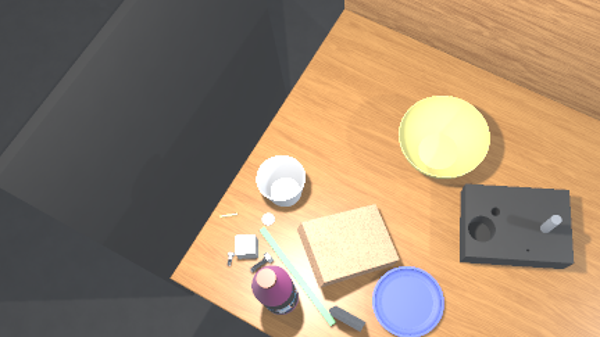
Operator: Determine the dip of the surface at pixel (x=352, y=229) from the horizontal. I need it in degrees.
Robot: around 20 deg
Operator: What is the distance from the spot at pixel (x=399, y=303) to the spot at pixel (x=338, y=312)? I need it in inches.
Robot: around 5.2 inches
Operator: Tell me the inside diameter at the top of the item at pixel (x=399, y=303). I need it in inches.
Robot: around 4.9 inches
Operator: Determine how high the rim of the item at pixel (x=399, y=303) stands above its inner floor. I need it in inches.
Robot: around 0.3 inches
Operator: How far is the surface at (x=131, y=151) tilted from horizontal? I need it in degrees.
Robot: around 90 deg
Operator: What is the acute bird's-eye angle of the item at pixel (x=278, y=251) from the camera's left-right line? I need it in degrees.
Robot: around 54 deg
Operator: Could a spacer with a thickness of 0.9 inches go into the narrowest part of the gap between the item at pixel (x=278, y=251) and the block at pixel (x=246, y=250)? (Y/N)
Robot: N
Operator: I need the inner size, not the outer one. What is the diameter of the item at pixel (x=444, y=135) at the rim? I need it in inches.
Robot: around 6.7 inches
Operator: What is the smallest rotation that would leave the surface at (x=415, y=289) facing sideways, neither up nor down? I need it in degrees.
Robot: around 90 deg
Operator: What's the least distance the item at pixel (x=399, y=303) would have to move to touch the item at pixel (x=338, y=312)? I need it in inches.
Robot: around 0.9 inches
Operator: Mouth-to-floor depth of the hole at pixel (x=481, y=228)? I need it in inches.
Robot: around 1.5 inches
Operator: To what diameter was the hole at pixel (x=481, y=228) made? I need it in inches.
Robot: around 2.0 inches
